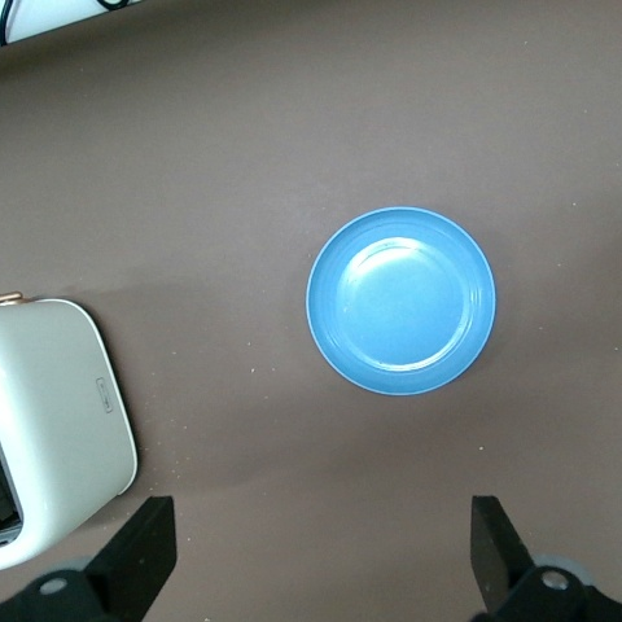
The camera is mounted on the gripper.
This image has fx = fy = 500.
Prompt: Lining up with the blue plate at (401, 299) — what's the left/right and up/down move for the gripper in cm? No need to be exact.
Response: 6 to the right and 5 up

Prompt: left/right distance from the fingertips to the toaster
I need it in cm. No need to be exact.
Response: 26 to the left

Prompt: Estimate the distance from the camera to the blue plate. I need it in cm. No need to be exact. Leave out the unit.
Response: 54

Prompt: What is the projected distance from the fingertips to the toaster along the approach direction in cm? No need to be exact. Leave out the unit.
Response: 26

